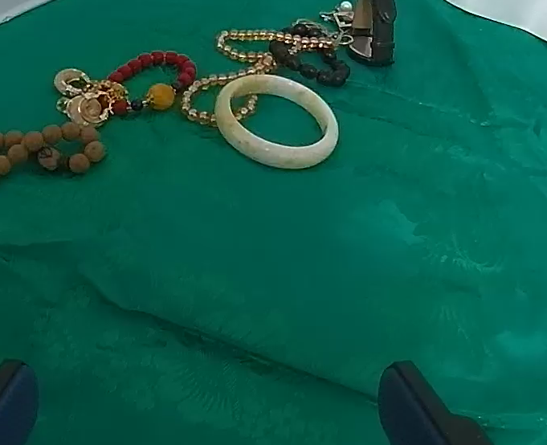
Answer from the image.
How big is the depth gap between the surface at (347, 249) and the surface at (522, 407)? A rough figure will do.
Approximately 48mm.
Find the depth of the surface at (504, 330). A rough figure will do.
Approximately 232mm.
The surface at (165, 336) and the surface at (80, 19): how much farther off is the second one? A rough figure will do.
Approximately 153mm.
